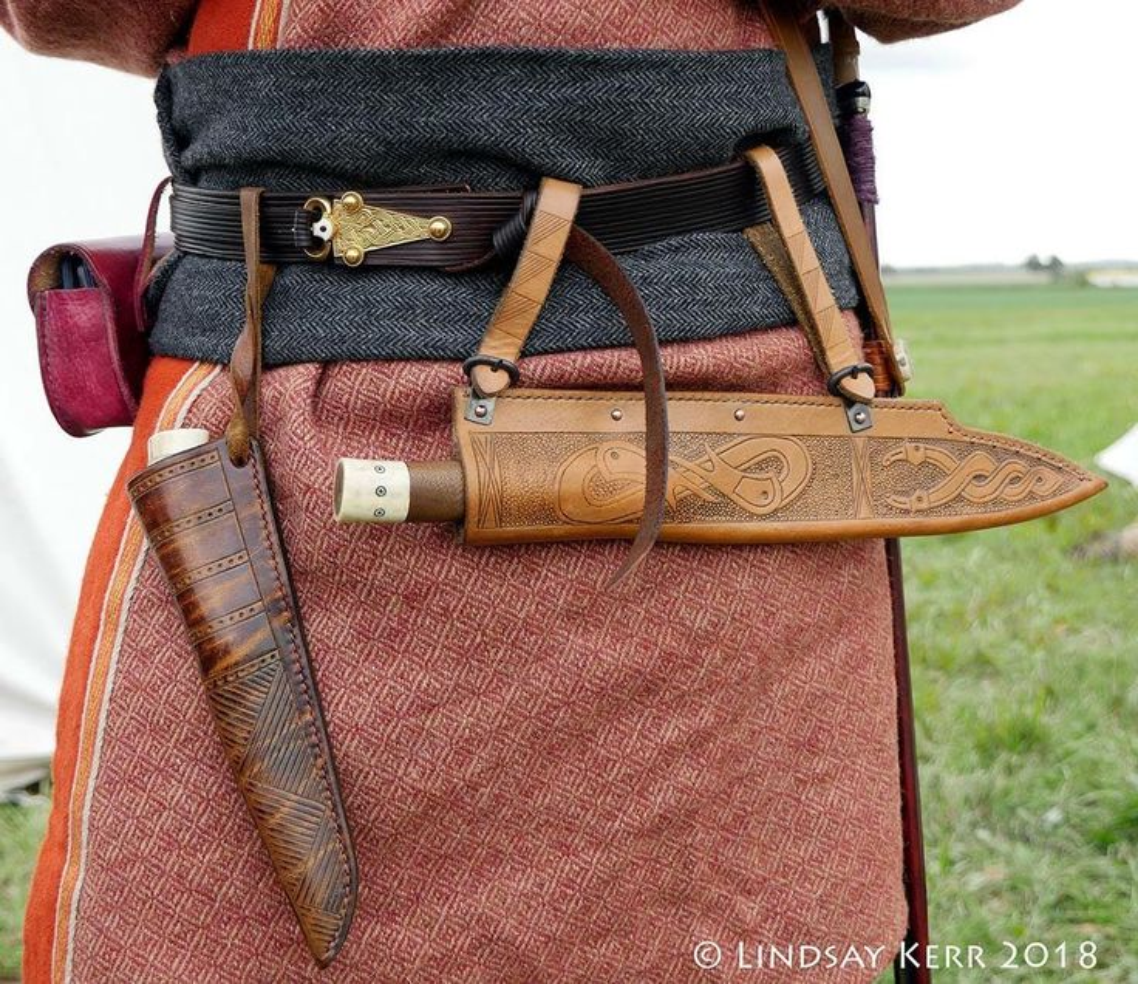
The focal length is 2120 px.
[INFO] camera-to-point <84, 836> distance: 106.6 cm
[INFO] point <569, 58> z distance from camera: 105.5 cm
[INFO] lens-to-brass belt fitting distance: 105.8 cm
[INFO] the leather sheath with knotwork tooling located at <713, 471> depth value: 108.2 cm
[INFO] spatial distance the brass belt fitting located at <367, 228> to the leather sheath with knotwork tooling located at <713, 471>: 21.3 cm
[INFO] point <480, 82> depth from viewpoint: 104.9 cm
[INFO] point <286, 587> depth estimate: 104.9 cm
